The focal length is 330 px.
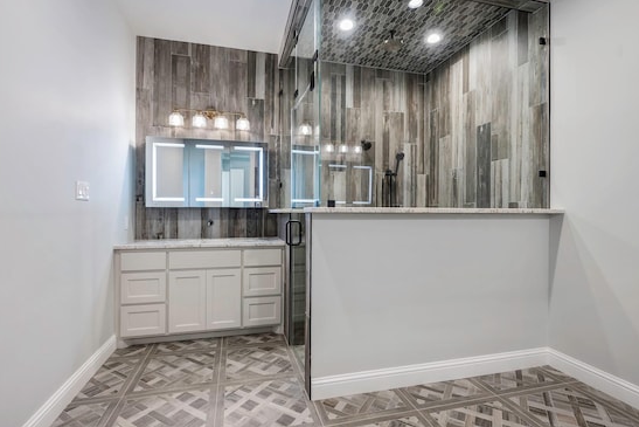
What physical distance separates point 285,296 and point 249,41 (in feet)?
8.31

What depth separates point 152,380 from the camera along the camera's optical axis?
6.91 ft

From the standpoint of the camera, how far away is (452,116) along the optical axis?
3435 millimetres

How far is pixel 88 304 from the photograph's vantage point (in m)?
2.11

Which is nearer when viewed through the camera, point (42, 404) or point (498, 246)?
point (42, 404)

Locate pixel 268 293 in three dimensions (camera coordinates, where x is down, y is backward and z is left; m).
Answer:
(0.70, -2.89, 0.46)

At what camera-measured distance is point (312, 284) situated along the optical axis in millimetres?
1874

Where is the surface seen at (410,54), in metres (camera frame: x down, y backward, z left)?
(-1.67, -3.43, -0.96)

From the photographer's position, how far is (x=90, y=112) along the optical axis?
2.15m

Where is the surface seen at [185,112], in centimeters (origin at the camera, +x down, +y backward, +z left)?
(-102, -328, 137)

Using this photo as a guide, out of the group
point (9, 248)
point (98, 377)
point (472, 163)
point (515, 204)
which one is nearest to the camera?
point (9, 248)

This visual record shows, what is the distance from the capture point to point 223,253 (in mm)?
2791

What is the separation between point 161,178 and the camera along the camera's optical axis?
3096mm

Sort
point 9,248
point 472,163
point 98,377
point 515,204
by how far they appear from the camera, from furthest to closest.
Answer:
1. point 472,163
2. point 515,204
3. point 98,377
4. point 9,248

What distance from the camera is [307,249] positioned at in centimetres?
194

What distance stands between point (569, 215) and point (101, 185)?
10.8 ft

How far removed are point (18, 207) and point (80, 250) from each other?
646mm

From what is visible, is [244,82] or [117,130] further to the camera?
[244,82]

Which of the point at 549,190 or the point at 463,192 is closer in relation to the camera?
the point at 549,190

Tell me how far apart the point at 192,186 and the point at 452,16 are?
9.20ft

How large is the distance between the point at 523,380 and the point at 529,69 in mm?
2215

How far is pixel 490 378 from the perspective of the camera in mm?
2156

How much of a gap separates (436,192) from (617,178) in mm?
1786
